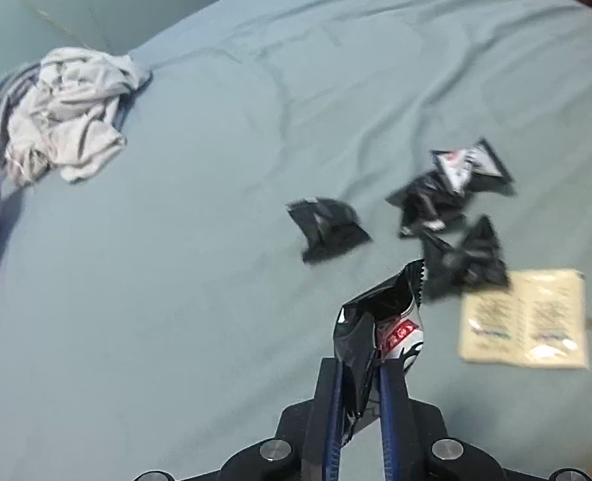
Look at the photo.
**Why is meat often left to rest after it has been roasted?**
Resting allows the juices to redistribute, so that the meat remains moist when it is carved.

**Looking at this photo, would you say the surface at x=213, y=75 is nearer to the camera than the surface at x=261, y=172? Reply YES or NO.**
NO

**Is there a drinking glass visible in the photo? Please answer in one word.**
No

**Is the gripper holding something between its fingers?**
Yes, the gripper is holding a small, shiny wrapped item.

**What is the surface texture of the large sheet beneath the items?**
Slightly wrinkled fabric

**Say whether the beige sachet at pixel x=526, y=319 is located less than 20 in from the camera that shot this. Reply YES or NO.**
YES

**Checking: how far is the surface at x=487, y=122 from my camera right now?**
14.8 in or so.

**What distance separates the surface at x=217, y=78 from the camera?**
The camera is 23.2 in from the surface at x=217, y=78.

